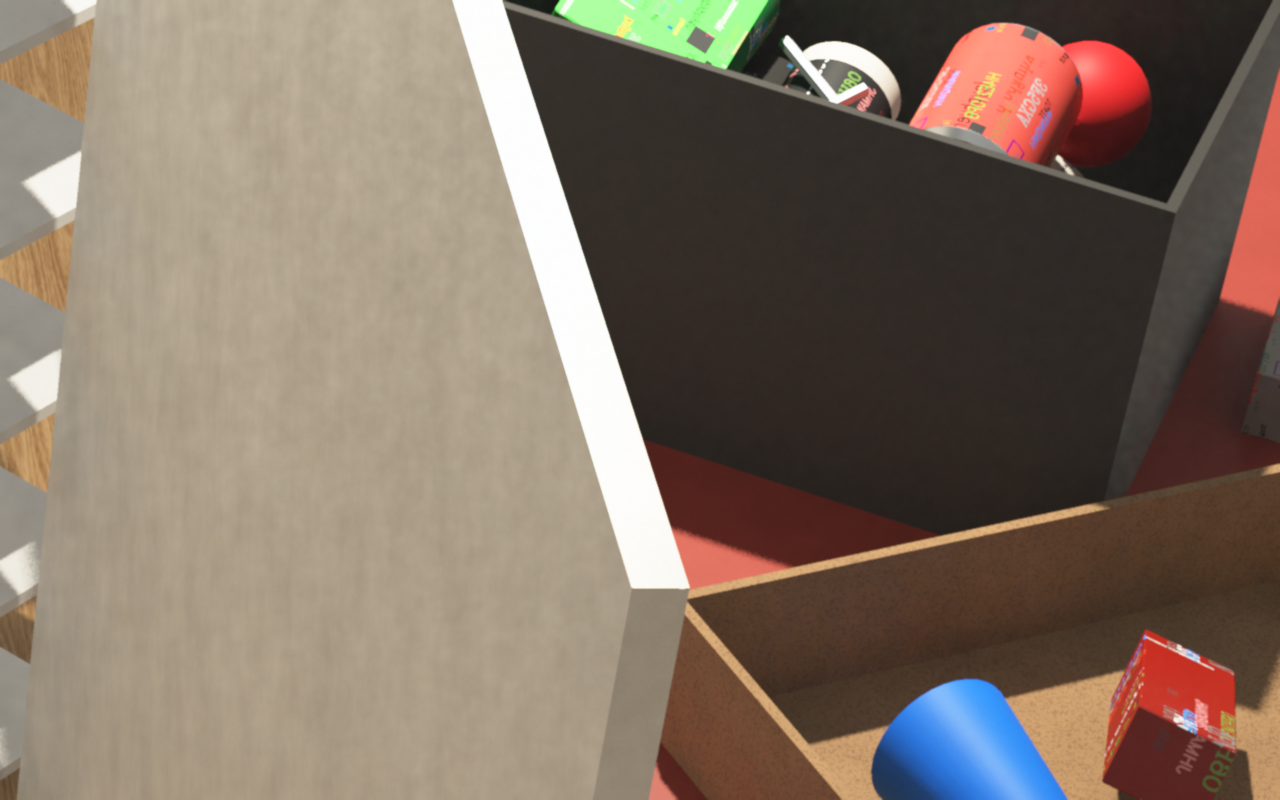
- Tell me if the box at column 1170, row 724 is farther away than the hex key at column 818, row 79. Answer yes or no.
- No.
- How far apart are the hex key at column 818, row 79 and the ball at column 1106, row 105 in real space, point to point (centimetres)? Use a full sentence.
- In the real scene, the hex key at column 818, row 79 and the ball at column 1106, row 105 are separated by 15 cm, point to point.
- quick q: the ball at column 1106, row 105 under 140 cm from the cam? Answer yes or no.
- No.
